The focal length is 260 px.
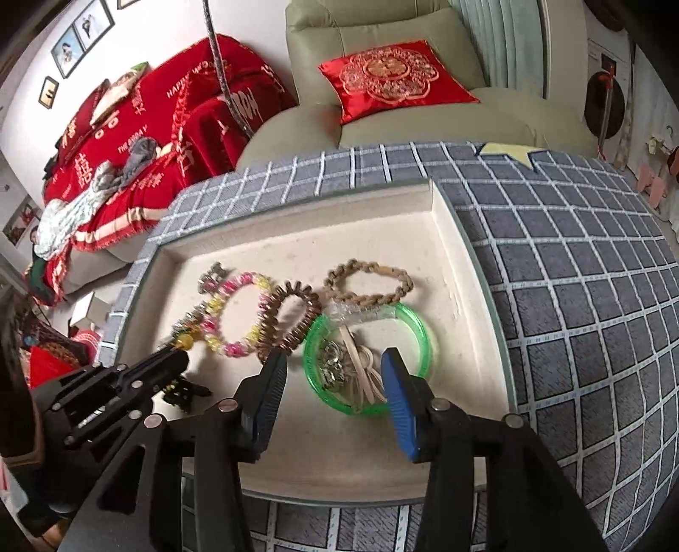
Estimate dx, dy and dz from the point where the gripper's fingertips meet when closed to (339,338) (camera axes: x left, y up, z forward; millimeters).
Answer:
(-3, 6, 33)

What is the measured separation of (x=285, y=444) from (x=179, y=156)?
2.854 feet

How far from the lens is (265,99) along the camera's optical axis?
92.4 centimetres

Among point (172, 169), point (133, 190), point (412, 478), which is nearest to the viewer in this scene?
point (412, 478)

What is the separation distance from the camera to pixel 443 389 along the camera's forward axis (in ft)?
0.443

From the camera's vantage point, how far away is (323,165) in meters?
0.304

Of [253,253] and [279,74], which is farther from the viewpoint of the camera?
[279,74]

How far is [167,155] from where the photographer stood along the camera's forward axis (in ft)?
2.998

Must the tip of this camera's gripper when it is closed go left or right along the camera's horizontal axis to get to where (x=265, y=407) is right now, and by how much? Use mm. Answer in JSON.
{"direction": "left", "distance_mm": 25}

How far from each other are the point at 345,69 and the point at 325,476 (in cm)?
96.3

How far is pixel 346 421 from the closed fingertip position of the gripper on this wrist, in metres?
0.041

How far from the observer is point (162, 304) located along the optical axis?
234 millimetres

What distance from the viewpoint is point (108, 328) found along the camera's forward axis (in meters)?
0.244

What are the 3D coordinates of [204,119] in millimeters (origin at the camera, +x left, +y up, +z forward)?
(386, 516, 595)

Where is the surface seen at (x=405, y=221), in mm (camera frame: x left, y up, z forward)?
(-63, 59, 212)

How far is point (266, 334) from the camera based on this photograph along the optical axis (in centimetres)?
17.1

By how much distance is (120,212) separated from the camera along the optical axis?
2.769 feet

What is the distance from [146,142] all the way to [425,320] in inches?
63.28

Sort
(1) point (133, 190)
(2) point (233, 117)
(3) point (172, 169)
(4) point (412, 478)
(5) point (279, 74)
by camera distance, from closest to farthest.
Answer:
(4) point (412, 478) → (2) point (233, 117) → (3) point (172, 169) → (1) point (133, 190) → (5) point (279, 74)

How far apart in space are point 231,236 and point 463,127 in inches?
21.72

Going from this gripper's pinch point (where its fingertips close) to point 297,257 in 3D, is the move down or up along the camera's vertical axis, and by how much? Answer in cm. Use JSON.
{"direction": "up", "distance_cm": 6.4}

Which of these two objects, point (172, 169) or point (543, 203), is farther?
point (172, 169)

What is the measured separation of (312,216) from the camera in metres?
0.223

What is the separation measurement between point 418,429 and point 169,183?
1047 millimetres

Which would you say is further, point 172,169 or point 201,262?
point 172,169

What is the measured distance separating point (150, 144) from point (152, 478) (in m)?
1.612

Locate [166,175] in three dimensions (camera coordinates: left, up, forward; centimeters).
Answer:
(63.0, 43.8, 78.0)
